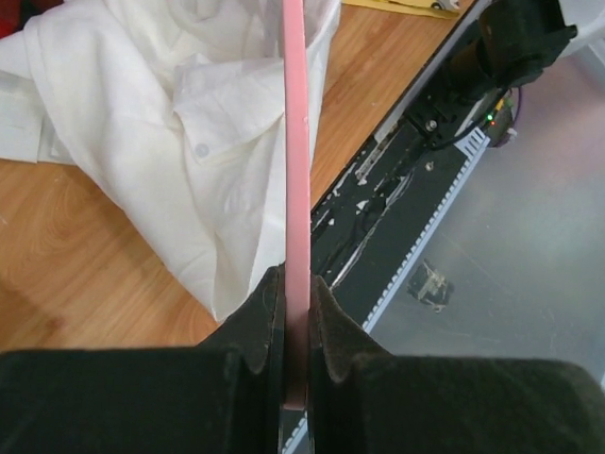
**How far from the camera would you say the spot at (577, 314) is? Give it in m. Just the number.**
0.571

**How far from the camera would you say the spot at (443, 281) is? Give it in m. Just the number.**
0.496

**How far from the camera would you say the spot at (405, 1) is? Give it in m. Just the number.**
0.525

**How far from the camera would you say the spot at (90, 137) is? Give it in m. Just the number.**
0.350

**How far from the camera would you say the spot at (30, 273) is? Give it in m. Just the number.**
0.347

